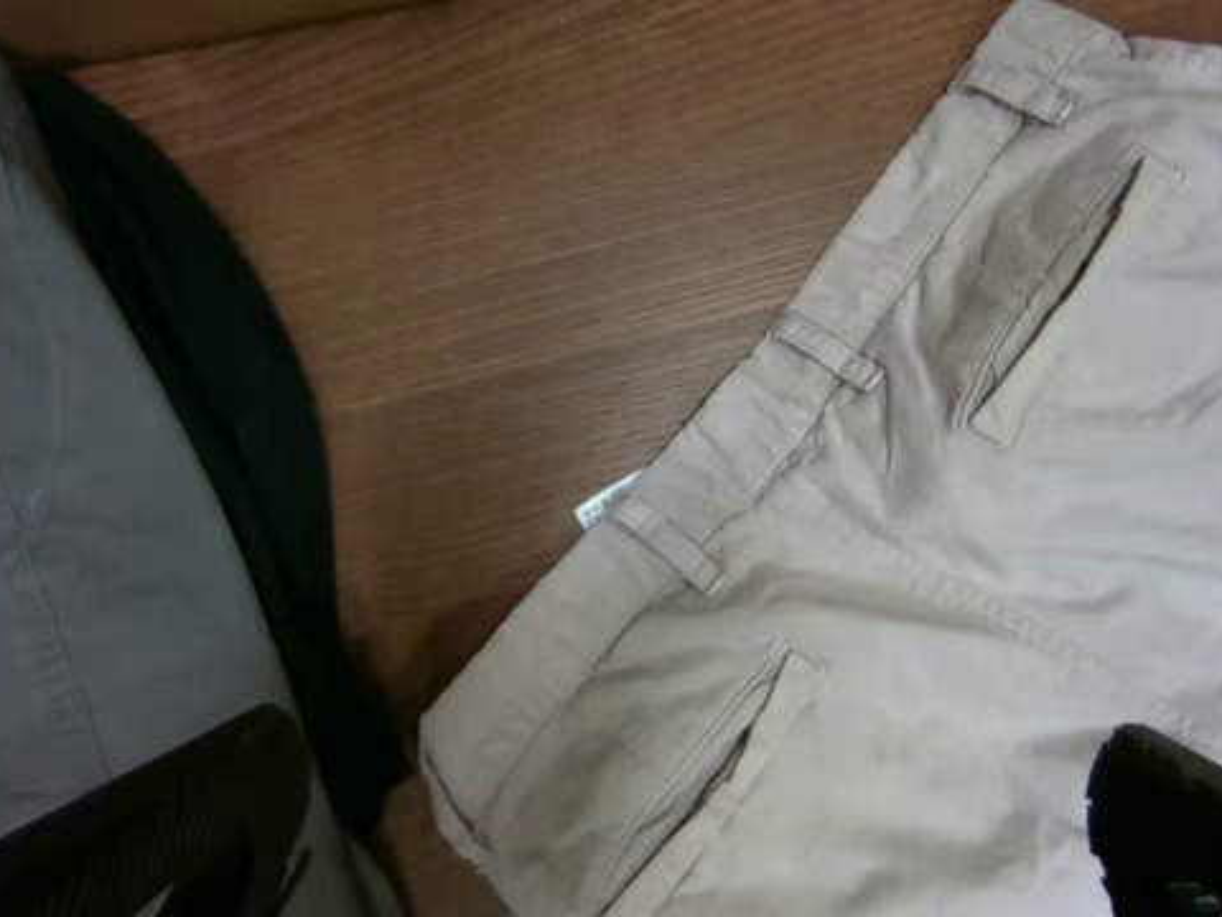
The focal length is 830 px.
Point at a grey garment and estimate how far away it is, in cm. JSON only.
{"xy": [77, 632], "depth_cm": 29.3}
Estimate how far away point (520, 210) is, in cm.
35.4
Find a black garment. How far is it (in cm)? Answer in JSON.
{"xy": [174, 268], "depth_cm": 31.2}
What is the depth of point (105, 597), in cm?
29.3
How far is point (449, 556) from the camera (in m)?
0.34
